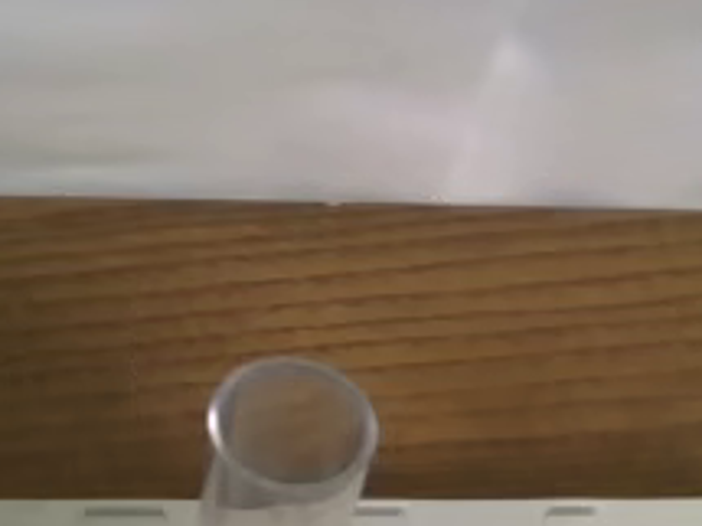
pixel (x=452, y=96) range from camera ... 29.3 centimeters.
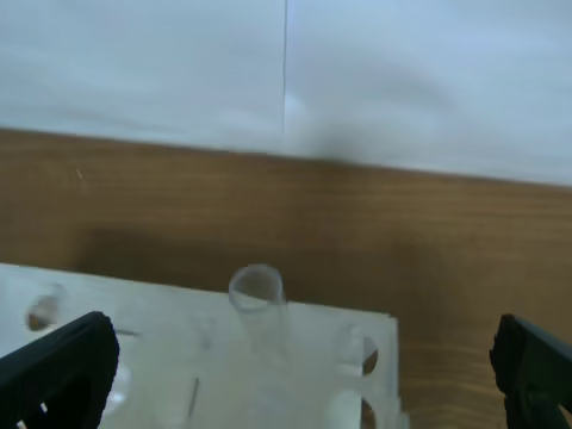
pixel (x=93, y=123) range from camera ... 31.0 centimeters.
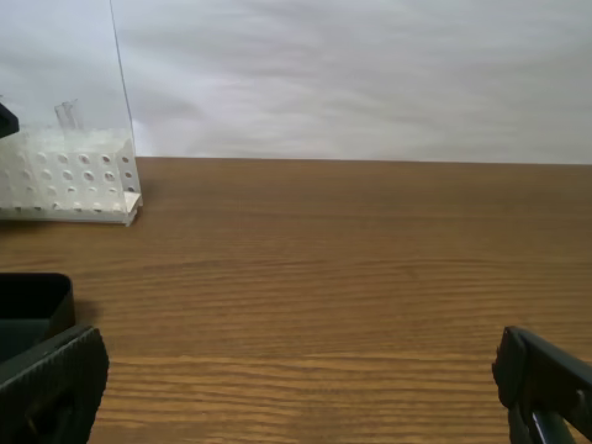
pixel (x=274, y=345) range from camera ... 31.7 centimeters.
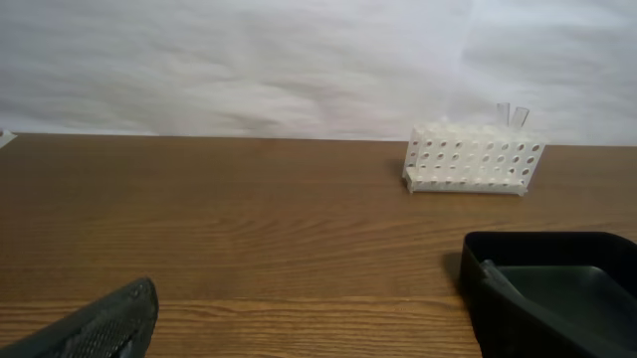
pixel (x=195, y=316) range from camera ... 28.6 centimeters.
